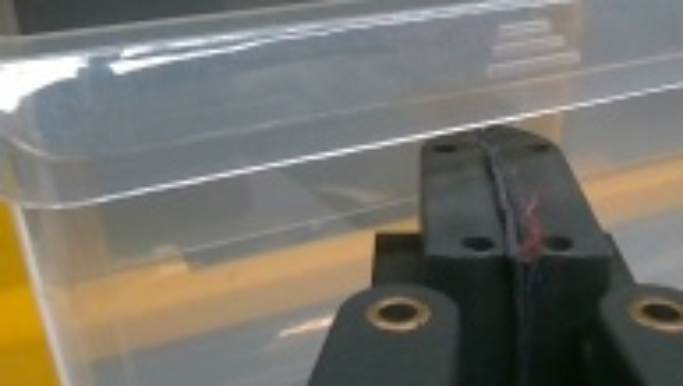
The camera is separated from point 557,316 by 82 millimetres.
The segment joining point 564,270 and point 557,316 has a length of 5 millimetres.
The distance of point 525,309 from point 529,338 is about 3 millimetres.
